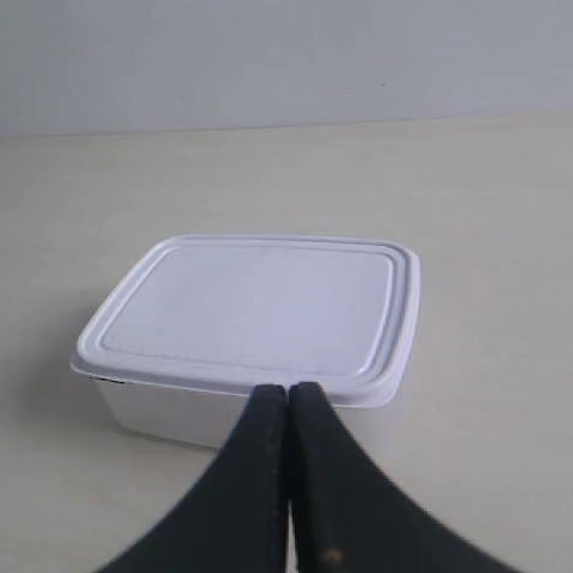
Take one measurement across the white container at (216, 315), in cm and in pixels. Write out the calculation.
True span ≈ 18.7 cm
Edge pixels: (81, 334), (409, 346)
Span in the image = √((409 − 81)² + (346 − 334)²) = 328 px
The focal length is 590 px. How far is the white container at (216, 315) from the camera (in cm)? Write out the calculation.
Distance from the camera = focal length × true span ÷ span in the image = 590 × 18.7 ÷ 328 = 33.6 cm
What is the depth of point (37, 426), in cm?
37.9
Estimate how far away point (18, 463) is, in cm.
35.6
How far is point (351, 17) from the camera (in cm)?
62.8
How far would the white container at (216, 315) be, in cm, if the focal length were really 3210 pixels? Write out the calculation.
Distance from the camera = focal length × true span ÷ span in the image = 3210 × 18.7 ÷ 328 = 183.0 cm
